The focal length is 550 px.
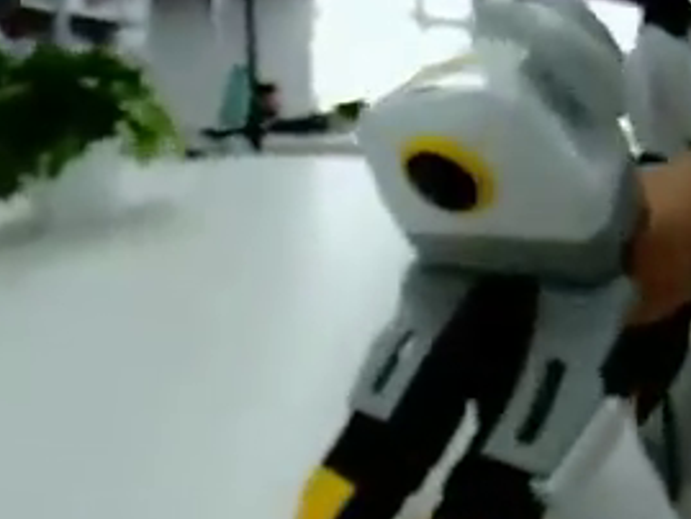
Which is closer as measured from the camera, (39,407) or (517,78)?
(517,78)

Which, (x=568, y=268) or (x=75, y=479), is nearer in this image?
(x=568, y=268)

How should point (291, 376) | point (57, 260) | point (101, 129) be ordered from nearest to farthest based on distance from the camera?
point (291, 376), point (57, 260), point (101, 129)

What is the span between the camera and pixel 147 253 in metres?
0.588

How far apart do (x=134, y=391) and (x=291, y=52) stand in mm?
5312

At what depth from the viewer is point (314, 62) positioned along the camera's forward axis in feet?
16.878

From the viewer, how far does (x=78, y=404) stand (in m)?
0.269

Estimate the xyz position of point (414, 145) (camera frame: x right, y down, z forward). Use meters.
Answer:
(0.019, -0.031, 0.146)

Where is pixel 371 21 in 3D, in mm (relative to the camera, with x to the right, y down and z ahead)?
(333, -2334, 5017)

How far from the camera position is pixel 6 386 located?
0.282 meters

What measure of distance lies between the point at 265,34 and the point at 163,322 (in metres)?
5.314

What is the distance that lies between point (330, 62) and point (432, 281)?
208.62 inches

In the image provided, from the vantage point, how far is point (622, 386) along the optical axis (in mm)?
143

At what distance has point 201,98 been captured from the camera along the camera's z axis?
499.6 centimetres

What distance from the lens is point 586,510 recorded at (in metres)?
0.214

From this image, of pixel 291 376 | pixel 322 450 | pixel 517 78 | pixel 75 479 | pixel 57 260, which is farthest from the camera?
pixel 57 260

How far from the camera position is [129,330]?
1.222 feet

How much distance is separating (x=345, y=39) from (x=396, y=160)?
5.359m

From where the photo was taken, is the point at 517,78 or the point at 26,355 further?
the point at 26,355

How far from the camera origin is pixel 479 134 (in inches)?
5.37

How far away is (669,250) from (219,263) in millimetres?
446

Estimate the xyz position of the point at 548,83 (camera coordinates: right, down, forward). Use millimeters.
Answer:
(55, -49, 136)

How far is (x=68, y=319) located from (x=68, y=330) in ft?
0.081
